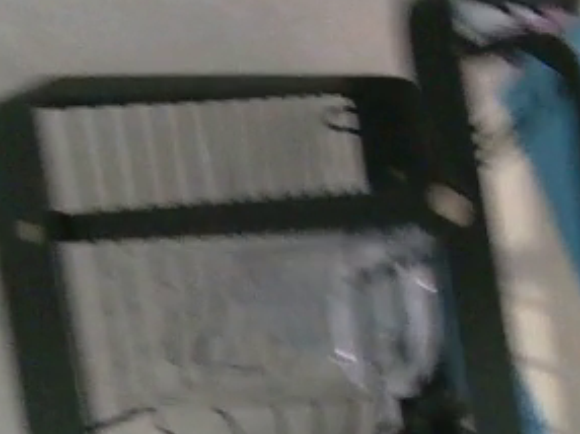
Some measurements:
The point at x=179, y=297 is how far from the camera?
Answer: Around 432 millimetres.
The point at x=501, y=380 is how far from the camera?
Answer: Around 203 millimetres.
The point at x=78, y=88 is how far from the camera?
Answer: Around 328 millimetres.
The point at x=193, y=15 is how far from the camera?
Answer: Around 472 millimetres.
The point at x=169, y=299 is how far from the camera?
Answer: Around 427 millimetres.
